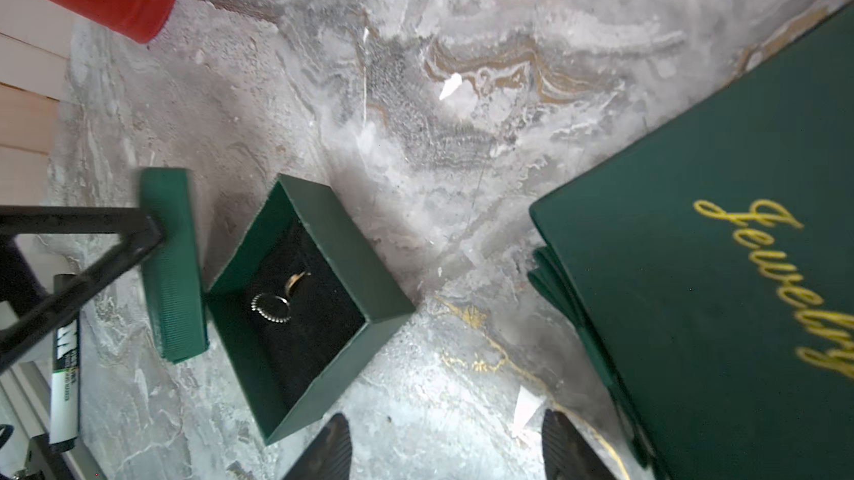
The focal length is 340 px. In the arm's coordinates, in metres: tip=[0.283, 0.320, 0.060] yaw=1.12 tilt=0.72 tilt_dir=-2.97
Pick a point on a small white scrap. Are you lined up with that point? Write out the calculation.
Small white scrap: at (529, 400)
Where the gripper would land if lowered straight down: (506, 384)
Error right in the image ~ 0.010 m
Error up in the image ~ -0.004 m
Image right, in the arm's axes = (cos(yaw), sin(yaw)) = (cos(1.12), sin(1.12)) = (0.436, 0.900)
Image up, in the arm's axes = (-sin(yaw), cos(yaw)) = (-0.900, 0.436)
Move = error right * image right + error up * image up = 0.010 * (0.436, 0.900) + (-0.004) * (-0.900, 0.436) = (0.008, 0.007) m
Target = tip + move = (0.283, 0.320) + (0.008, 0.007) = (0.291, 0.327) m
Length of the move = sqrt(0.008**2 + 0.007**2) = 0.011 m
Lined up (within 0.02 m)? 0.011 < 0.02, so yes
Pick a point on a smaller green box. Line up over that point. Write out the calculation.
Smaller green box: at (302, 202)
Where the gripper would land if lowered straight down: (506, 384)
Error right in the image ~ -0.081 m
Error up in the image ~ 0.070 m
Image right, in the arm's axes = (cos(yaw), sin(yaw)) = (cos(1.12), sin(1.12)) = (0.436, 0.900)
Image up, in the arm's axes = (-sin(yaw), cos(yaw)) = (-0.900, 0.436)
Move = error right * image right + error up * image up = -0.081 * (0.436, 0.900) + 0.070 * (-0.900, 0.436) = (-0.098, -0.042) m
Target = tip + move = (0.283, 0.320) + (-0.098, -0.042) = (0.185, 0.278) m
Length of the move = sqrt((-0.098)**2 + (-0.042)**2) = 0.107 m
Lined up before the move (within 0.02 m)? 0.107 >= 0.02, so no
